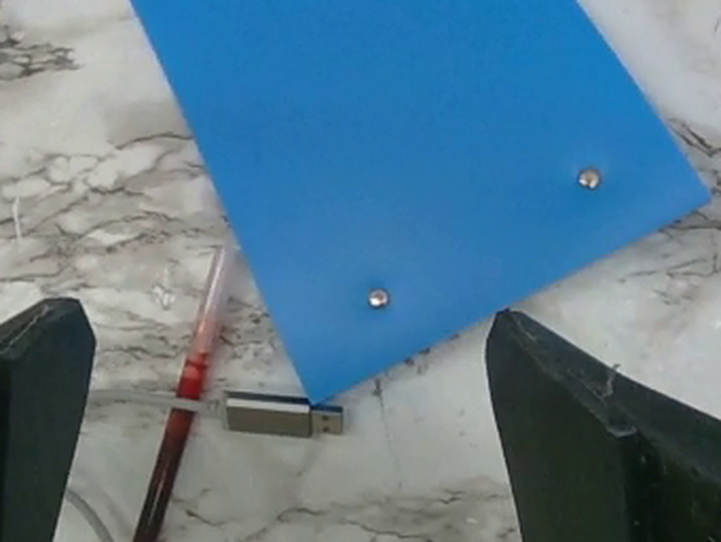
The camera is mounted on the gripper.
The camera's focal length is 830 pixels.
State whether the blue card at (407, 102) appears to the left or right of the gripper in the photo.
right

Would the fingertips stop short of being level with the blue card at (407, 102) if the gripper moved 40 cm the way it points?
nope

